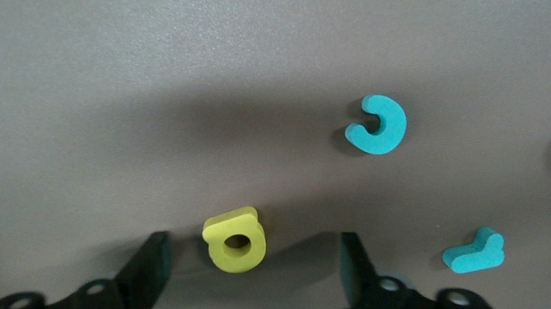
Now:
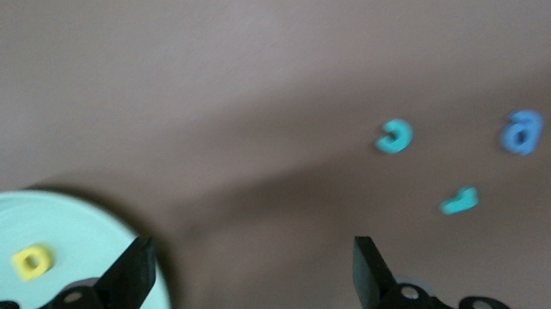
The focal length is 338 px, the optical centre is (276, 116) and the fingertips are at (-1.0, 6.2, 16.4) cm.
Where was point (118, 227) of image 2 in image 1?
out of view
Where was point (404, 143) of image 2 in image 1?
[393, 141]
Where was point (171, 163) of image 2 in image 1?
out of view
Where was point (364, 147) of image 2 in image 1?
[328, 138]
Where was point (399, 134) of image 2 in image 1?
[383, 123]
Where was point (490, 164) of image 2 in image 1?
[531, 195]
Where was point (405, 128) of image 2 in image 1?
[393, 115]
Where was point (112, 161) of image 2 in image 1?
out of view
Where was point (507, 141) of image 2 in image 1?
out of view
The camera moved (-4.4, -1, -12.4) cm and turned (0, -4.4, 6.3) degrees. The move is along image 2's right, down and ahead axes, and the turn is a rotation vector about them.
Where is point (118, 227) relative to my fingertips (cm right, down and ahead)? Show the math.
Match in image 1: out of view, so can't triangulate
Estimated depth: about 24.2 cm
Right of the camera: about -11.4 cm
Down from the camera: about 8.1 cm
Offset = (right, down, depth) - fingertips = (-11.4, 8.1, 24.2) - (-1.0, 6.2, 16.4) = (-10.4, 1.9, 7.8) cm
Between the fingers? no
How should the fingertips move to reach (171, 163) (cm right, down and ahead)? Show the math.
Match in image 1: out of view, so can't triangulate
Estimated depth: about 26.6 cm
Right of the camera = (x - centre x) * depth / focal length = (171 - 276) * 26.6 / 338 = -8.3 cm
Down from the camera = (y - centre y) * depth / focal length = (163 - 116) * 26.6 / 338 = 3.7 cm
Offset = (right, down, depth) - fingertips = (-8.3, 3.7, 26.6) - (-1.0, 6.2, 16.4) = (-7.3, -2.5, 10.2) cm
Between the fingers? no
